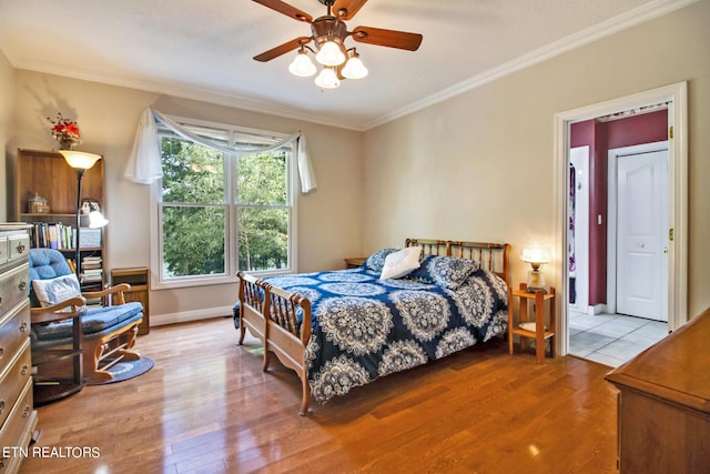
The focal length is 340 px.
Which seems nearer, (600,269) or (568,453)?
(568,453)

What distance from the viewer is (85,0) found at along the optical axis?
2410 millimetres

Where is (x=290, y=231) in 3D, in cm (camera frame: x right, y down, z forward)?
(-93, -8, 492)

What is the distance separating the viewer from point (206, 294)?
435cm

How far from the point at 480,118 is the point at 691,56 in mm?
1670

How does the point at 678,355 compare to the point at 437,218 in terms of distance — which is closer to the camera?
the point at 678,355

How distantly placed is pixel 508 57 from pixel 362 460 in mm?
3533

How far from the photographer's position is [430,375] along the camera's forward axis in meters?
2.76

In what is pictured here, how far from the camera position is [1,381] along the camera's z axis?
147 cm

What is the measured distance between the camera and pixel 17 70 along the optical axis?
333 centimetres

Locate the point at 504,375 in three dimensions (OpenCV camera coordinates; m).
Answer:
(1.19, 1.11, 2.73)

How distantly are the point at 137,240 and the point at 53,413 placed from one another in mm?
2109

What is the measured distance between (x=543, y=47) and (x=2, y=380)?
4.27 metres

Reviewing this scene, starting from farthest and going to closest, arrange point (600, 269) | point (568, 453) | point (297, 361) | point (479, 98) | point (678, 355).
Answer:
1. point (600, 269)
2. point (479, 98)
3. point (297, 361)
4. point (568, 453)
5. point (678, 355)

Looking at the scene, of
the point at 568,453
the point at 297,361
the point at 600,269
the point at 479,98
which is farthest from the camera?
the point at 600,269

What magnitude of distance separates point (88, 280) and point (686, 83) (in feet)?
17.5

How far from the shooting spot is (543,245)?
3205mm

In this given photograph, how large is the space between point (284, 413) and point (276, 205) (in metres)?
3.12

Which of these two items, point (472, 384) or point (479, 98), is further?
point (479, 98)

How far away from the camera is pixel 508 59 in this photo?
3.30m

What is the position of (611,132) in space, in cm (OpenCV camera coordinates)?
(339, -137, 450)

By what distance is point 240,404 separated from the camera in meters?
2.31

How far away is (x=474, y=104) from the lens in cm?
380
